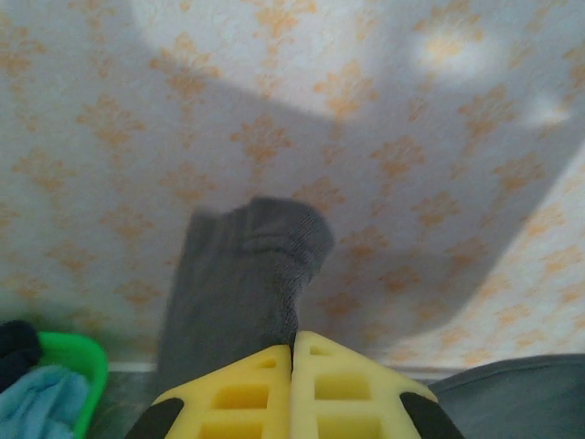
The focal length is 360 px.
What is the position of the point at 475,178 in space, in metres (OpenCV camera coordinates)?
(0.207, -0.046, 0.394)

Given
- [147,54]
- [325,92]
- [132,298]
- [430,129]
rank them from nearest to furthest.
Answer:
[147,54] < [325,92] < [430,129] < [132,298]

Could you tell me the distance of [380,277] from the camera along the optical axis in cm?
49.1

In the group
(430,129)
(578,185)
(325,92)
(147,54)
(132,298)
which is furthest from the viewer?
(132,298)

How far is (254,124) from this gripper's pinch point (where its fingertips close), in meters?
0.277

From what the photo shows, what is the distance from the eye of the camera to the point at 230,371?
0.240 ft

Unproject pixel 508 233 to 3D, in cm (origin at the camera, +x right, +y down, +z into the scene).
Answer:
(27.9, 1.7, 45.1)

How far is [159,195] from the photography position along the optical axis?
383 millimetres

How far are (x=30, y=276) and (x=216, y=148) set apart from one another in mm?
310

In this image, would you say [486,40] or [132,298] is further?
[132,298]

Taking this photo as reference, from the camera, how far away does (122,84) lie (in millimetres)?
308

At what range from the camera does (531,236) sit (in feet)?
1.499

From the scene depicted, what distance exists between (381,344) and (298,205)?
34.1cm

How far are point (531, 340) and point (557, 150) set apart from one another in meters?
0.397

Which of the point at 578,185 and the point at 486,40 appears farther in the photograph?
the point at 578,185

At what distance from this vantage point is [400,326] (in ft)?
1.865

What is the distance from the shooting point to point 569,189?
0.412 metres

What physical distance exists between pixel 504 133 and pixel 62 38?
40.9 cm

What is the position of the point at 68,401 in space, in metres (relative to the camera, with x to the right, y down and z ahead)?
(-0.267, 0.220, 0.431)

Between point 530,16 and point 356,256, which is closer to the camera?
point 530,16

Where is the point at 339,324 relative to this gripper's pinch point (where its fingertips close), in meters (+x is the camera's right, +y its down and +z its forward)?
(0.078, 0.126, 0.462)

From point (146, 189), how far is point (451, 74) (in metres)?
0.317

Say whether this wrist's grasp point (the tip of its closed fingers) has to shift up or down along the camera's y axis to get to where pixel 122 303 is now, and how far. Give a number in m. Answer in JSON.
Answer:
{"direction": "down", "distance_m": 0.080}

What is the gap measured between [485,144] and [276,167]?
0.217 m

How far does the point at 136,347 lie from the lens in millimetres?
564

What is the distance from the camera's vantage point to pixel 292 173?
0.376 m

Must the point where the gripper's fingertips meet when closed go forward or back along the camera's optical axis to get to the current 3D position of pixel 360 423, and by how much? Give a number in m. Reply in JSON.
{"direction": "back", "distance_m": 0.036}
